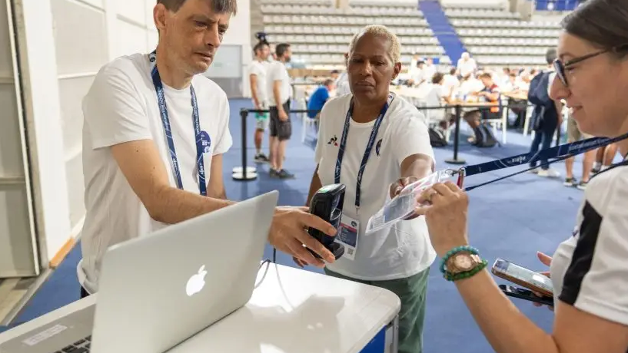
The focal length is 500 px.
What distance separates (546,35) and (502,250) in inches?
773

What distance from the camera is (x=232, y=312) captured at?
44.2 inches

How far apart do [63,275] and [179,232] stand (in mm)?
2812

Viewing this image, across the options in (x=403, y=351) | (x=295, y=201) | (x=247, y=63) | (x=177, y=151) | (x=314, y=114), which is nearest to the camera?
(x=177, y=151)

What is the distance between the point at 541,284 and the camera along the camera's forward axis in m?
1.13

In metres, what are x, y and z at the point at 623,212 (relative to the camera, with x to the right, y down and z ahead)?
(0.44, 0.05, 0.71)

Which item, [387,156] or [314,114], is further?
[314,114]

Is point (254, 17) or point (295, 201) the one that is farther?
point (254, 17)

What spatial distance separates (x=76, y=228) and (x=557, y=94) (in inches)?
145

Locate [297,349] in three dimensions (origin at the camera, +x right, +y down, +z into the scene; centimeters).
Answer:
(-3, 34, 97)

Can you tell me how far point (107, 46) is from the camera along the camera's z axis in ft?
15.3

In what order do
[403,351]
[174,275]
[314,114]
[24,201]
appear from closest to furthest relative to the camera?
[174,275] < [403,351] < [24,201] < [314,114]

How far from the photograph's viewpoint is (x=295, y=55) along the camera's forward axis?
19.0 meters

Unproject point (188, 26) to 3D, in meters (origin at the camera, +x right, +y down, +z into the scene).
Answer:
(-0.35, -0.42, 1.42)

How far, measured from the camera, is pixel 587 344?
28.4 inches

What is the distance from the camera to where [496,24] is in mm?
20887

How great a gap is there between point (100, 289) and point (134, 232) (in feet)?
2.40

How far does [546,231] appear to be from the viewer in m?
4.25

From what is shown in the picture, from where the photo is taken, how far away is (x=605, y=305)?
2.31 feet

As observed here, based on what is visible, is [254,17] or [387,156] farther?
[254,17]

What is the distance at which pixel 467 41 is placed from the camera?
20.5 meters

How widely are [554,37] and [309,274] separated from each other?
22327mm

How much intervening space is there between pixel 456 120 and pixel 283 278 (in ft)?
18.9
